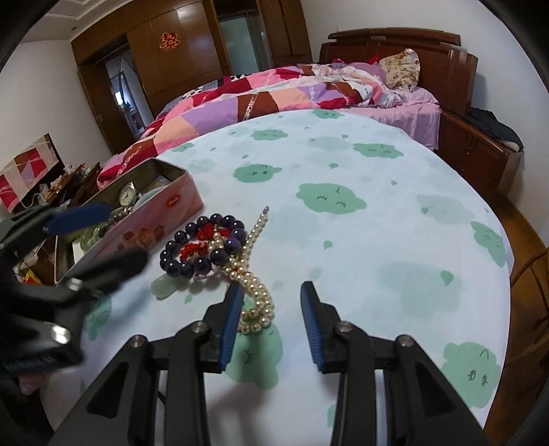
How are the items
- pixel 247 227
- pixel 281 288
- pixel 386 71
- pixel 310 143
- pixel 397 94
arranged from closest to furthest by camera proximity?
pixel 281 288 → pixel 247 227 → pixel 310 143 → pixel 397 94 → pixel 386 71

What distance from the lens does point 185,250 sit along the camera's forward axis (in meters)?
0.172

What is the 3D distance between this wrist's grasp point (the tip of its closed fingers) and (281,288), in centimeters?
1.9

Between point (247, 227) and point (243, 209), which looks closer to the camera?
point (247, 227)

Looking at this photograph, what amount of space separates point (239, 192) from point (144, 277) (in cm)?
14.2

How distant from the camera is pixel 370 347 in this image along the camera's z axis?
6.1cm

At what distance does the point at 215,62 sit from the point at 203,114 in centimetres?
255.5

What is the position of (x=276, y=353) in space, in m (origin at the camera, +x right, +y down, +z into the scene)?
(0.005, 0.073, 0.114)

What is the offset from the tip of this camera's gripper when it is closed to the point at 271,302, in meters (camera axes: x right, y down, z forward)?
(0.001, 0.010, 0.009)

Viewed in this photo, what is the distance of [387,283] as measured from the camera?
12.6cm

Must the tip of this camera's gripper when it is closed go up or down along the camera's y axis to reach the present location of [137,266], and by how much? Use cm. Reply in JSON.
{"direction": "up", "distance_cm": 1.9}

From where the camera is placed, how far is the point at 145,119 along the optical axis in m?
3.601

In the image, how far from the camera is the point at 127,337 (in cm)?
13.3

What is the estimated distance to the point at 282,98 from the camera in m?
0.824

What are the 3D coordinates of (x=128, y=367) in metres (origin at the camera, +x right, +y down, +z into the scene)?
(-0.049, 0.046, 0.050)

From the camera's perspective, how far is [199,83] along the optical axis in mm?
2420

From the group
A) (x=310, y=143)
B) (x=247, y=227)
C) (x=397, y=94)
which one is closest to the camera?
(x=247, y=227)

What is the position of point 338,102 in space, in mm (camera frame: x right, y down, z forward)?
(344, -646, 842)

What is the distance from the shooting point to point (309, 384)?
9.5cm

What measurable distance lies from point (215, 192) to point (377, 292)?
21.1 cm

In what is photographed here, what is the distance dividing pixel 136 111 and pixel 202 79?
2095 mm

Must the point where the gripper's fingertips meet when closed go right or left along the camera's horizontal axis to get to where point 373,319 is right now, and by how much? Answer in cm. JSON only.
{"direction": "right", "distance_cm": 6.5}

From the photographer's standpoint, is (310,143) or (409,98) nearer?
(310,143)

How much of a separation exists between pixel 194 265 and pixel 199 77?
3364mm

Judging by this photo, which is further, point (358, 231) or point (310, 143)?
point (310, 143)

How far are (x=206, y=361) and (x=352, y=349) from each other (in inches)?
2.02

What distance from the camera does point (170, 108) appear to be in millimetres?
1400
